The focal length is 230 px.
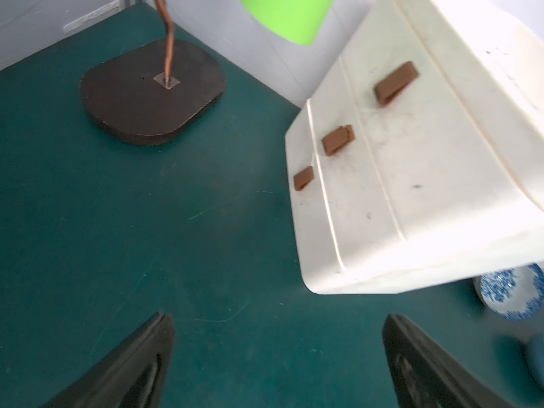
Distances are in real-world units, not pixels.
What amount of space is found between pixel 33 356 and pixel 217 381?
0.462ft

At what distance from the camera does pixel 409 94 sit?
0.19 m

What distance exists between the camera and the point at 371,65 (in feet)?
0.78

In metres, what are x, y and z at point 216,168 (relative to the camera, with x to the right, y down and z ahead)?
(-0.077, -0.047, 0.320)

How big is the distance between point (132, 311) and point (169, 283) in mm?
36

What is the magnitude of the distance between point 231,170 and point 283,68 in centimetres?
25.1

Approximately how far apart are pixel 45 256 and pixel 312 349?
274 millimetres

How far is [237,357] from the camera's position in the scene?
231mm

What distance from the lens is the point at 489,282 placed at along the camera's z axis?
43.3 cm

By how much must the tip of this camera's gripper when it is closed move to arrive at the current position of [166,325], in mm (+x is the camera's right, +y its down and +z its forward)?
(-46, -2, -2)

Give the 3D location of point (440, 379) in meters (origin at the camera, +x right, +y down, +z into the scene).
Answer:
(0.046, 0.045, 0.062)

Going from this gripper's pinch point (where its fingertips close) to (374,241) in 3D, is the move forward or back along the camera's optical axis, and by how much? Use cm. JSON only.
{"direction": "forward", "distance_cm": 10.6}

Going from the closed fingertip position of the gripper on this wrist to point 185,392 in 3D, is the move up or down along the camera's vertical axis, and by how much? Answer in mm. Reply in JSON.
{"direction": "down", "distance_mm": 105}

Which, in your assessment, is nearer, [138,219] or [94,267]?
[94,267]

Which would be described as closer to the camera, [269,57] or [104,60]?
[104,60]

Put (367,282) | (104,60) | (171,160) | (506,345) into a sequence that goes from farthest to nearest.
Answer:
1. (506,345)
2. (104,60)
3. (171,160)
4. (367,282)

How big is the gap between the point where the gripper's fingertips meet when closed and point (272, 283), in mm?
188

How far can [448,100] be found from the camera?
0.16m

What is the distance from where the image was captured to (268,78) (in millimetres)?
466

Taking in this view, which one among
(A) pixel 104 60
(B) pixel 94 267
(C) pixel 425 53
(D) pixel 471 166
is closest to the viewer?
(D) pixel 471 166

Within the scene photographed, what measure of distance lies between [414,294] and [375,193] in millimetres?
255

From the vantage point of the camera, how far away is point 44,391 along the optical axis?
17.3 centimetres

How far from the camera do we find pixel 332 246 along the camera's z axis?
0.832 ft

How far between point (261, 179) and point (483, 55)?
10.27 inches

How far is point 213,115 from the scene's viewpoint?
362 millimetres

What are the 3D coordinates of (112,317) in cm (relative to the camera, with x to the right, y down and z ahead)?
(-13.9, 9.2, 20.6)

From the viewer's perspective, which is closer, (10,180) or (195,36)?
(10,180)
